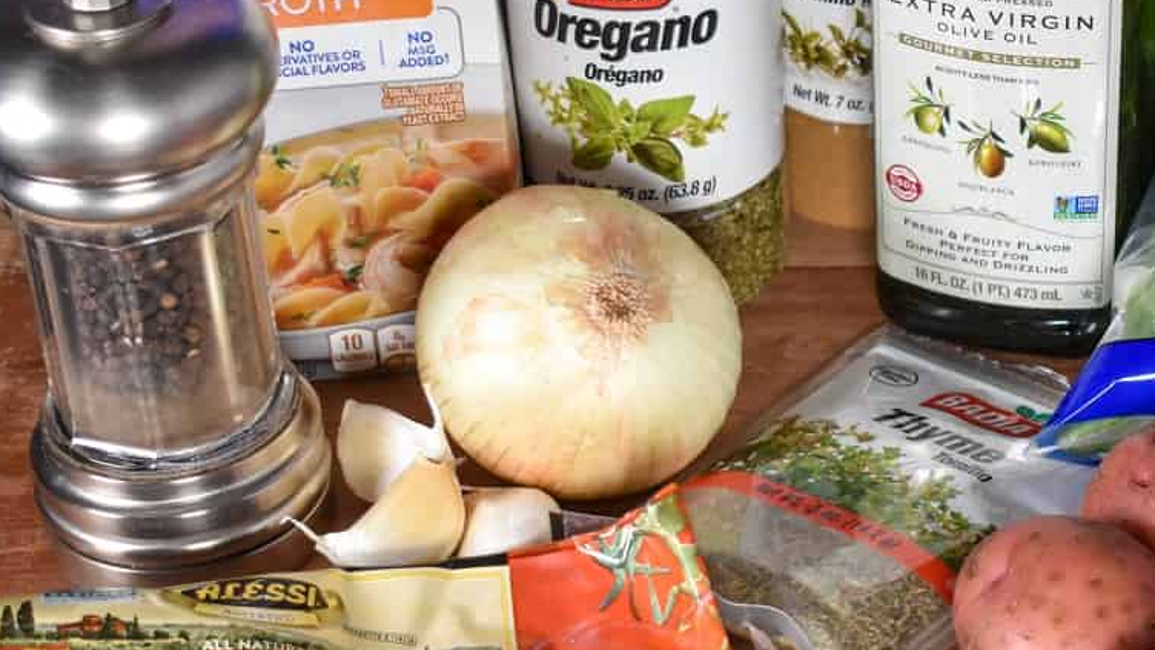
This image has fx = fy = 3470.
i wonder if the yellow onion is wider than 11 cm
A. Yes B. No
B
Would you mind estimating how wide the thyme spice packet seen at (877,504) is?
A. 7.4 cm B. 3.8 cm
A
Say the depth of the yellow onion.
A. 183.8 cm B. 86.8 cm C. 823.3 cm D. 389.0 cm
B
How far does the thyme spice packet seen at (877,504) lie from the point of view of this shot?
A. 42.3 cm B. 88.5 cm
B
